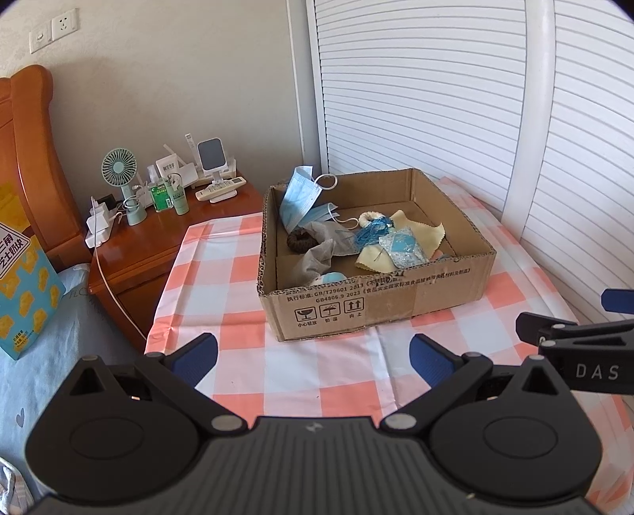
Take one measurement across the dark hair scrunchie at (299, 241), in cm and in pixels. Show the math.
Physical size ≈ 3.7 cm
Edge pixels: (289, 249), (310, 234)
Size in the image = √((310 − 289)² + (249 − 234)²) = 26 px
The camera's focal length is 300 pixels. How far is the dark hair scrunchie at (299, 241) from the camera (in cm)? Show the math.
Depth = focal length × physical size / size in the image = 300 × 3.7 / 26 = 42.7 cm
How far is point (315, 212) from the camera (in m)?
0.46
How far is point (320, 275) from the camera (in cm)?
31.0
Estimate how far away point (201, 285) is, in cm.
39.2
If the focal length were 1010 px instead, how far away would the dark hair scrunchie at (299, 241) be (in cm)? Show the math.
Depth = focal length × physical size / size in the image = 1010 × 3.7 / 26 = 143.7 cm
